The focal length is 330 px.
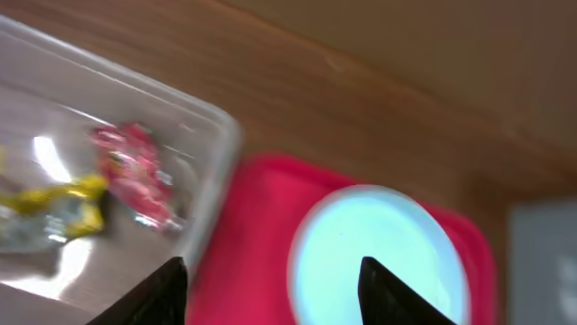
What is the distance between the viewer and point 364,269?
3.56 inches

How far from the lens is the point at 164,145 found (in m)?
0.322

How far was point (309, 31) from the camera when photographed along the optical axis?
0.400 metres

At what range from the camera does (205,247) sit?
0.304 metres

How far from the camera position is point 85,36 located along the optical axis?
0.337m

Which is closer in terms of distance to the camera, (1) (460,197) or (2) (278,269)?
(2) (278,269)

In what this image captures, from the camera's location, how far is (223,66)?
371mm

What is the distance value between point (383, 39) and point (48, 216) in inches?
15.22

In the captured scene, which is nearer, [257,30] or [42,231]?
[42,231]

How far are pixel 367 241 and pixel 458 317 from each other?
0.369 feet

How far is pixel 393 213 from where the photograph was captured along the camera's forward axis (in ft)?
1.170

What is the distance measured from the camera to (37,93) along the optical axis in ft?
0.998

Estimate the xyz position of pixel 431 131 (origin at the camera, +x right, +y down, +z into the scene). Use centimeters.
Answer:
(18.2, -4.0, 42.2)

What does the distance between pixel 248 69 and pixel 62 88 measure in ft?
0.621

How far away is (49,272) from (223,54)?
27.4cm

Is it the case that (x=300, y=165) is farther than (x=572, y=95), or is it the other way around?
(x=572, y=95)

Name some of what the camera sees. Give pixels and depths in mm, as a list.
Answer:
- small red wrapper (136, 167): 284 mm
- small yellow wrapper (54, 197): 270 mm

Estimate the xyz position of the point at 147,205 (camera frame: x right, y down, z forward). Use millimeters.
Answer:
(-124, 38, 281)
